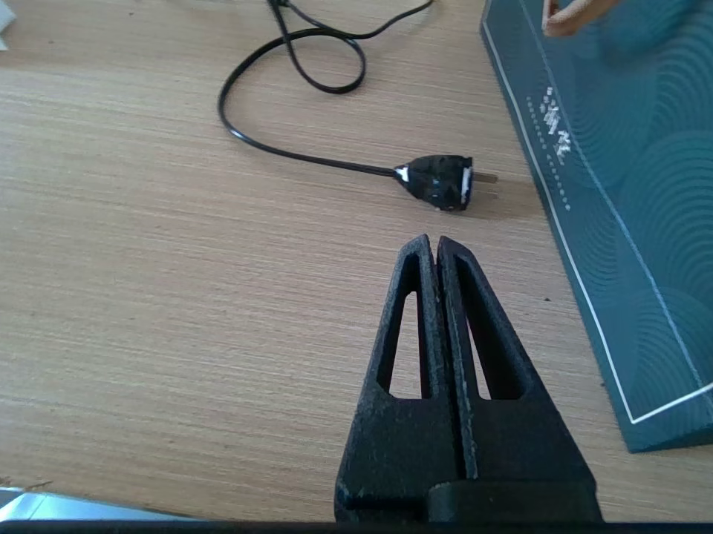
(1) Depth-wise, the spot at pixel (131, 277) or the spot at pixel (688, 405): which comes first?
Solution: the spot at pixel (688, 405)
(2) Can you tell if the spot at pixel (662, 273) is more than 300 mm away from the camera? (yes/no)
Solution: no
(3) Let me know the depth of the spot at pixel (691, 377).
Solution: 158 mm
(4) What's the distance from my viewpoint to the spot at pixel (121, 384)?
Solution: 217 mm
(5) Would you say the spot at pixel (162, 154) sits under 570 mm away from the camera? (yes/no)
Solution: yes
